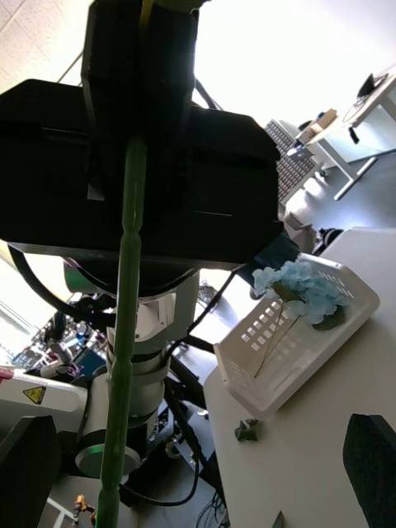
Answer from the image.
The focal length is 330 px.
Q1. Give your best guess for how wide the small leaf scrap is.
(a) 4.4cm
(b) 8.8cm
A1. (a)

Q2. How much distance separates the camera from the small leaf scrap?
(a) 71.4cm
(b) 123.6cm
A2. (a)

